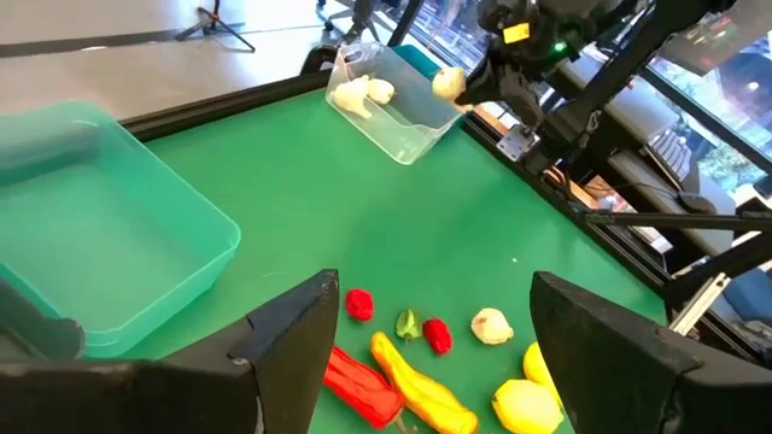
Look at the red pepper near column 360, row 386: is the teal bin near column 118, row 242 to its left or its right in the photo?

left

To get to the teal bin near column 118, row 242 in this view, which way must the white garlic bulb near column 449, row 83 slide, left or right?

left

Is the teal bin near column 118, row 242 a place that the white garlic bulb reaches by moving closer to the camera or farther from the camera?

closer

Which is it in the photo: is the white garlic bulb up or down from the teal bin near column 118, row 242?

up

